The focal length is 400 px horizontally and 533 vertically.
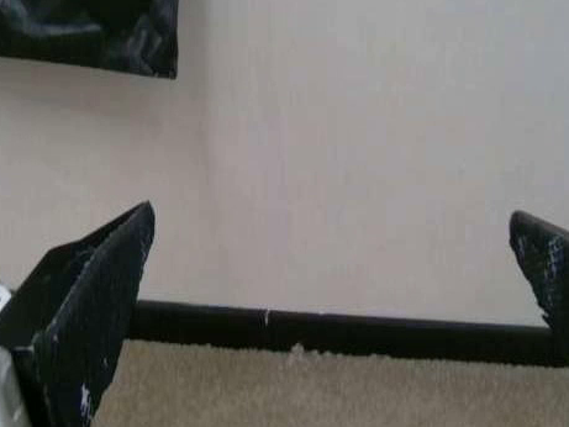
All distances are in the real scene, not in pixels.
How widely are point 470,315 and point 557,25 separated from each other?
0.29 metres

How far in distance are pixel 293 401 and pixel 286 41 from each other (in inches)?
13.15

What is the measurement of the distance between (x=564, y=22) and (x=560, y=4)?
0.054 ft

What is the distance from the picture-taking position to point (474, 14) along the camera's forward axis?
425 mm

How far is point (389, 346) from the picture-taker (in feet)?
1.87

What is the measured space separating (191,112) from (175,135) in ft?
0.10

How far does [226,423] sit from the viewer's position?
49.1cm

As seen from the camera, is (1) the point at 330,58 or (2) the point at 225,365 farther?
(2) the point at 225,365

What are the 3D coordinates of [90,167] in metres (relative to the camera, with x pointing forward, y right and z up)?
(0.493, -0.240, 0.043)

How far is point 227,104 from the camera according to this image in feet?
1.52

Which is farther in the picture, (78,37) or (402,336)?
(402,336)

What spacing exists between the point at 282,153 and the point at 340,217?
0.323ft

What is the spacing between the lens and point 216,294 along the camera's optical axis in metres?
0.56

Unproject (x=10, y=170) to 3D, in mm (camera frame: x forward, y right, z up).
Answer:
(496, -344, 40)

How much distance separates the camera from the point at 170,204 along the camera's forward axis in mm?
509

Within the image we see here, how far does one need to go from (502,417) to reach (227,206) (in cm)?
42.0

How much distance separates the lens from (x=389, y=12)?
42.6 centimetres

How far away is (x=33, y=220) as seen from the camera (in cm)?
52.1

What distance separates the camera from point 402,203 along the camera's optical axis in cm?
50.4

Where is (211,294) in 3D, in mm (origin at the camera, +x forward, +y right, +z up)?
(558, -102, -84)

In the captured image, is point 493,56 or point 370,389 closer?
point 493,56
